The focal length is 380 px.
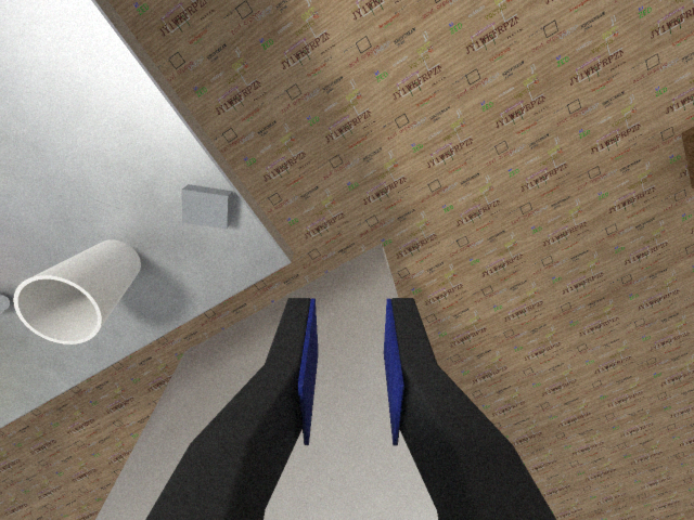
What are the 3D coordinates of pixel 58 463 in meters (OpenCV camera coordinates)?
(-1.214, 0.854, 1.598)

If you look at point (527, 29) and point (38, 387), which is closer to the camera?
point (38, 387)

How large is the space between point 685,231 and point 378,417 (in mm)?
1242

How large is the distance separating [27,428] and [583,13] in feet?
7.629

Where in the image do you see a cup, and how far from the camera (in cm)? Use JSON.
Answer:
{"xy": [69, 306], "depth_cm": 34.8}

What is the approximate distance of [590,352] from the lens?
143.5 cm

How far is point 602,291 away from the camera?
4.322ft

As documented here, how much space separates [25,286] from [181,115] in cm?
18.7

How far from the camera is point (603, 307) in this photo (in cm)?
134.6

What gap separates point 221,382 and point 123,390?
661mm

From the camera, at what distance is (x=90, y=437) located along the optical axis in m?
1.538

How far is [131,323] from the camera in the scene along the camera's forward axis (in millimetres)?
427

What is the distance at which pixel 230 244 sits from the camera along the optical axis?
0.390m

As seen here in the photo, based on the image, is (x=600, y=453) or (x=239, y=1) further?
(x=600, y=453)

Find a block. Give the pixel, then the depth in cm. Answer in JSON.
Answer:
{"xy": [206, 206], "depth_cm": 35.3}

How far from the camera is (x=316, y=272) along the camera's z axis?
49.04 inches

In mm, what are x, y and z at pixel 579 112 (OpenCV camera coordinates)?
(645, -411, 1055)

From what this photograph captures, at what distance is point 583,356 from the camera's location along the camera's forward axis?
56.81 inches

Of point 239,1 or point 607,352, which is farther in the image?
point 607,352
